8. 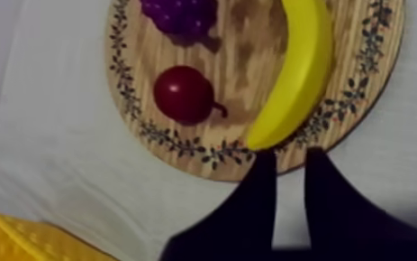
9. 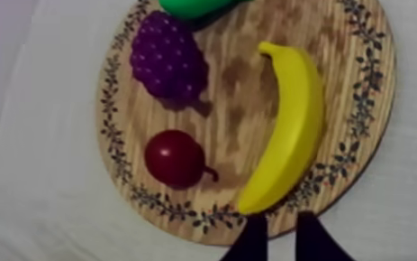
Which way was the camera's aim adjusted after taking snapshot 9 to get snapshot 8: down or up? Down
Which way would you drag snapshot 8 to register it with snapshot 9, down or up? Down
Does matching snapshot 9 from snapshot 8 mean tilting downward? No
